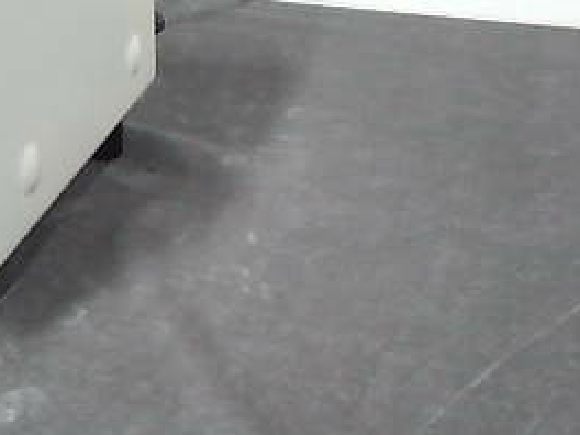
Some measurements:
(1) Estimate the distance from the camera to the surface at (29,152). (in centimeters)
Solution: 35.1 centimetres
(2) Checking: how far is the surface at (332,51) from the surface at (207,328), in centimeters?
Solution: 31.0 centimetres
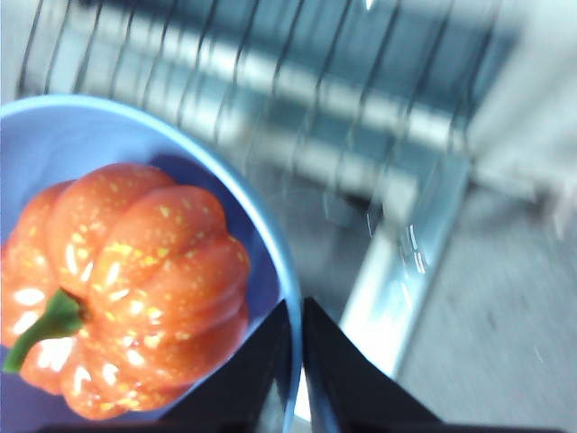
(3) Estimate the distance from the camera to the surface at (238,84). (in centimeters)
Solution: 29.2 centimetres
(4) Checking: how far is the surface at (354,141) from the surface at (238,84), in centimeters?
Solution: 9.4 centimetres
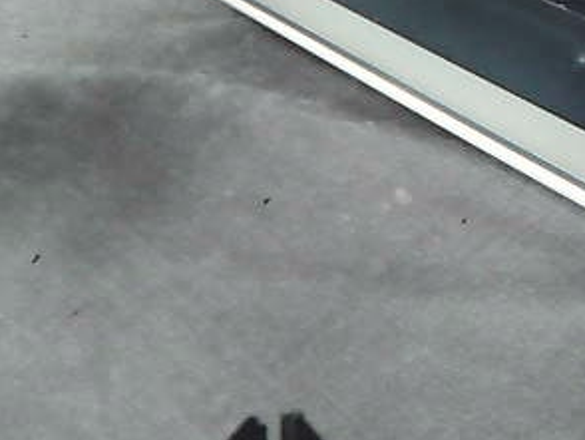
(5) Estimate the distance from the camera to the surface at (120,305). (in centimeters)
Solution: 43.7 centimetres
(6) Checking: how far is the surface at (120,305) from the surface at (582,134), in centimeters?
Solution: 22.6 centimetres
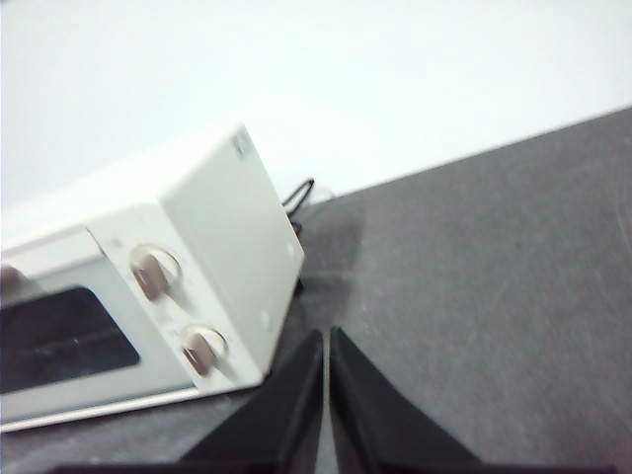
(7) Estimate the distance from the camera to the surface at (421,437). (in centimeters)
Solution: 7.1 centimetres
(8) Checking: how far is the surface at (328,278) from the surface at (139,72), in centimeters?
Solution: 45.4 centimetres
